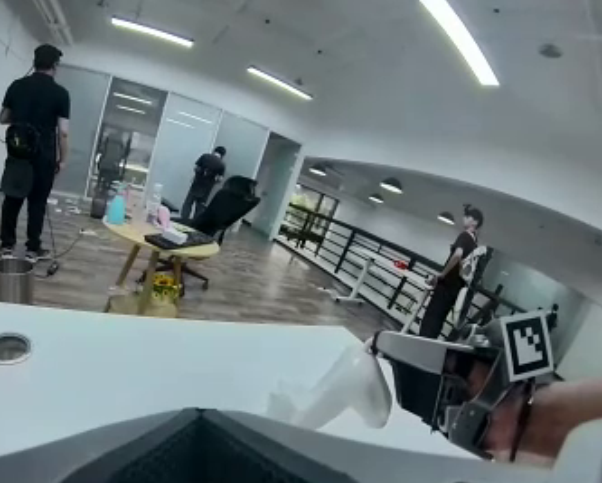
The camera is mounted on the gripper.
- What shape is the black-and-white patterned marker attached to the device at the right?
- Roughly square
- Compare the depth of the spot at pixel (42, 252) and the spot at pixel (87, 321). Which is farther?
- the spot at pixel (42, 252)
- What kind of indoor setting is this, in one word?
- Office
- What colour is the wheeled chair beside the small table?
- The wheeled chair is black.
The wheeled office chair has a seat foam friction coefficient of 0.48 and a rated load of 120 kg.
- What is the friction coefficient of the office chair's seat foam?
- The seat foam's friction coefficient is 0.48.
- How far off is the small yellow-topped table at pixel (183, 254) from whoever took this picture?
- 1.04 m
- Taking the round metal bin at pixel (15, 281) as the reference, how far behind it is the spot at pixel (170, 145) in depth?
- 3.78 m
